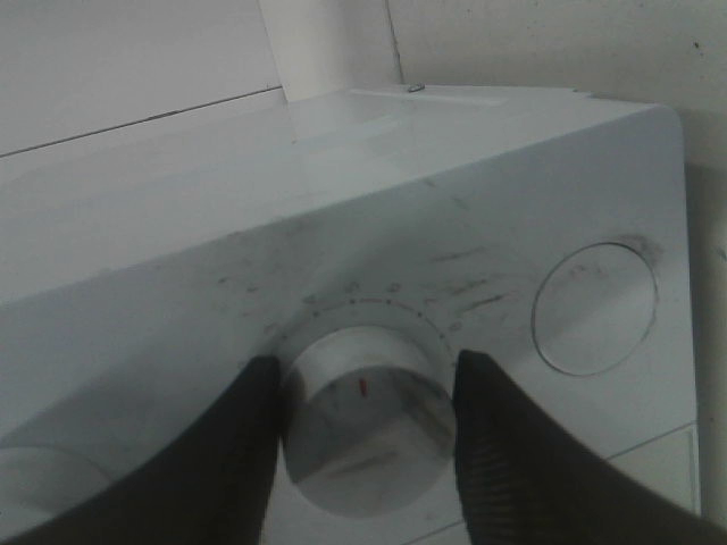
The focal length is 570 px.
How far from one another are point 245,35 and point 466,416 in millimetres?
837

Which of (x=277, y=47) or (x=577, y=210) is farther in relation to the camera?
(x=277, y=47)

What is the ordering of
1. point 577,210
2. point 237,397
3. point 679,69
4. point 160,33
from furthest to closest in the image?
1. point 160,33
2. point 679,69
3. point 577,210
4. point 237,397

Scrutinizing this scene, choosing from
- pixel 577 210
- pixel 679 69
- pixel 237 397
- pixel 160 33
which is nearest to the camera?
pixel 237 397

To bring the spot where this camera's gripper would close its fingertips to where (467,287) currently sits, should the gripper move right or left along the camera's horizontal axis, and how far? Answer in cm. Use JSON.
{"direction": "right", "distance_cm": 2.4}

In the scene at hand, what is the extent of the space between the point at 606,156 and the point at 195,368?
0.340ft

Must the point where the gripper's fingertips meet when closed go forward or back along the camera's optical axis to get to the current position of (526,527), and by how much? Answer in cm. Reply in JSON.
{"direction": "back", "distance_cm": 4.5}

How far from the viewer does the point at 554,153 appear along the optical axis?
0.129m

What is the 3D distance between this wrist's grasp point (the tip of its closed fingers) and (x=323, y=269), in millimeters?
29

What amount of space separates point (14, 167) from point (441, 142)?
82.5 cm

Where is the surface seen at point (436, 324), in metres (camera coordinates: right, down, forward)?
(0.017, 0.017, 0.132)

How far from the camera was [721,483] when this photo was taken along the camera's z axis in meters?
0.191

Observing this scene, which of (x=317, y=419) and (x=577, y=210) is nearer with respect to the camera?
(x=317, y=419)

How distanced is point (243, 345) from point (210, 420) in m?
0.033

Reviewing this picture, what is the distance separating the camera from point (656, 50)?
162 millimetres

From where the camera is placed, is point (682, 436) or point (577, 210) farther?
point (682, 436)

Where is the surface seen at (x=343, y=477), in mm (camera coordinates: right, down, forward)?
(-4, 46, 115)

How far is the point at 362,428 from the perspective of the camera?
0.113m

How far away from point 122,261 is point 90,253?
0.015 meters

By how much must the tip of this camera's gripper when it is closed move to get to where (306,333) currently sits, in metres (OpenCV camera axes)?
(-0.013, -0.013, 0.004)

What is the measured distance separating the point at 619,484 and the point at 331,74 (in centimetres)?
54.0

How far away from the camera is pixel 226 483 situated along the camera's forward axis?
0.250 feet

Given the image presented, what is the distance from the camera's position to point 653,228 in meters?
0.141

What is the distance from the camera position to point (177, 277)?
0.114 m

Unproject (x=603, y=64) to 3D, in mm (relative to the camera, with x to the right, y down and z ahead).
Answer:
(77, -60, 184)

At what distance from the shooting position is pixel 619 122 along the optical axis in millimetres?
132

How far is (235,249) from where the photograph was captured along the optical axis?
0.116m
